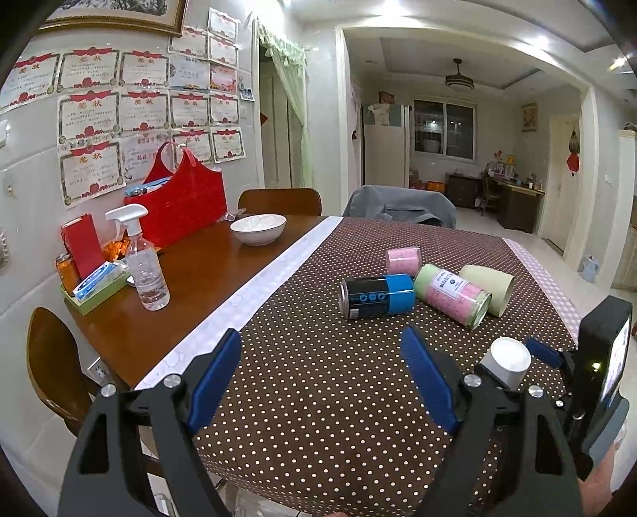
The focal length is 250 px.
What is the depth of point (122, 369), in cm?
26.7
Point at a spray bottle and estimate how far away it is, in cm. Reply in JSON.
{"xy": [142, 261], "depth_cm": 38.2}
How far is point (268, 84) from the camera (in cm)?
191.1
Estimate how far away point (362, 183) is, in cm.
368.6
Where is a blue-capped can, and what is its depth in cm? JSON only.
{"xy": [372, 297], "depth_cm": 35.7}
